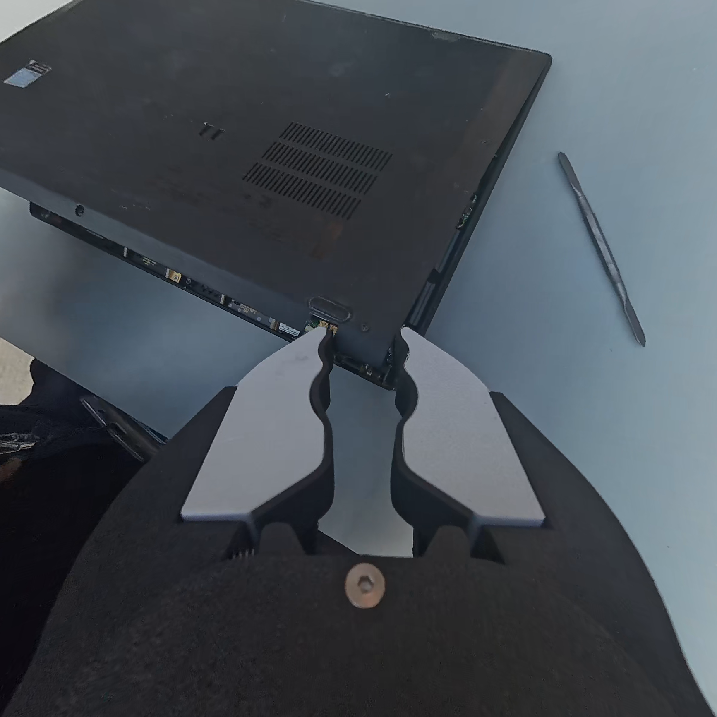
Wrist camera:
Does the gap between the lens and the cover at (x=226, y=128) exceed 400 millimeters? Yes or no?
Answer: no
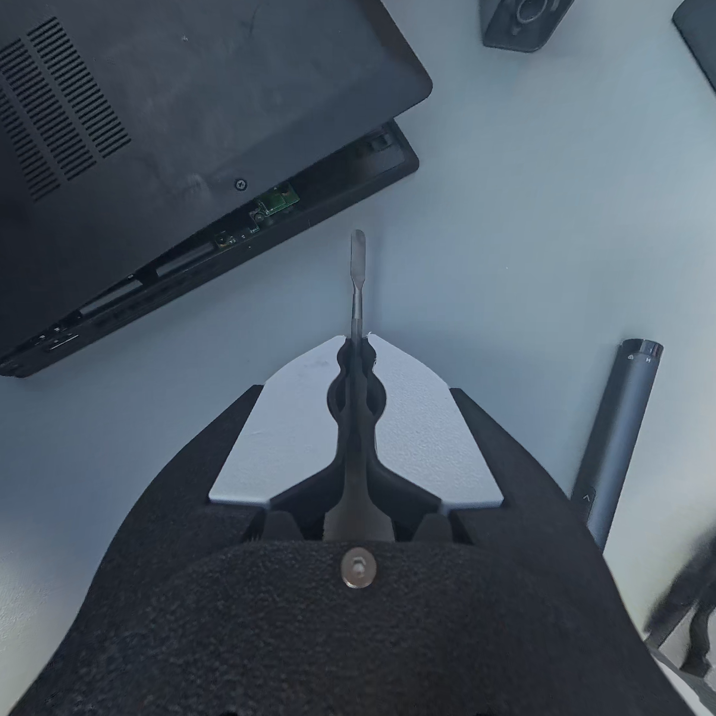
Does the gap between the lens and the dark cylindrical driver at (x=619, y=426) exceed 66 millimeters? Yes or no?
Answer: yes
